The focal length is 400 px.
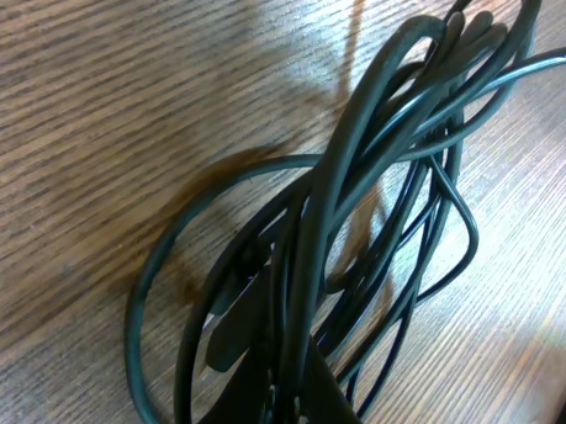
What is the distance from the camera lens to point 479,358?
239mm

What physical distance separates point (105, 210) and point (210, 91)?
0.043m

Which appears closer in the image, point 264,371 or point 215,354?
point 264,371

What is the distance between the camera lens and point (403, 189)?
0.155 m

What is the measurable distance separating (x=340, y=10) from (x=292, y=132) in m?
0.048

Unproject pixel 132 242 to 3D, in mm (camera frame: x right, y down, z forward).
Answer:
(-40, 8, 106)

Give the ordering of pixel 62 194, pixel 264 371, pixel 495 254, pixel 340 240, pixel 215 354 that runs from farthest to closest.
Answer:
pixel 495 254
pixel 340 240
pixel 215 354
pixel 62 194
pixel 264 371

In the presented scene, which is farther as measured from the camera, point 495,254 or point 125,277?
point 495,254

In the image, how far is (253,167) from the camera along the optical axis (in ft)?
0.406

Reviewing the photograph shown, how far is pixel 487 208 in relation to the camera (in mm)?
221

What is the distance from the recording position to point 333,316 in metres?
0.149

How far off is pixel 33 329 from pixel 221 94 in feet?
0.254

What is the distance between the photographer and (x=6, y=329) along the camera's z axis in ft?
0.301

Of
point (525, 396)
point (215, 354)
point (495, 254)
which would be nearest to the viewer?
point (215, 354)

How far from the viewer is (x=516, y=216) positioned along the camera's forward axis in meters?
0.244

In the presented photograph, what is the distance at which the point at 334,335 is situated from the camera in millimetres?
146

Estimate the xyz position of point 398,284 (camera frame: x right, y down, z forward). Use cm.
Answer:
(5.2, 3.2, 17.9)

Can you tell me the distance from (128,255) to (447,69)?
0.098 metres

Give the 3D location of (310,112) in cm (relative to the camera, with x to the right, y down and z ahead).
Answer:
(0.9, -3.4, 13.7)

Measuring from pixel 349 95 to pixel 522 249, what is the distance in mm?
183

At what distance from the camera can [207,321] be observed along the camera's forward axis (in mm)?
122

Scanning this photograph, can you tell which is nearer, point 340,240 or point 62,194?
point 62,194

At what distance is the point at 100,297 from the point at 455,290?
0.581 feet
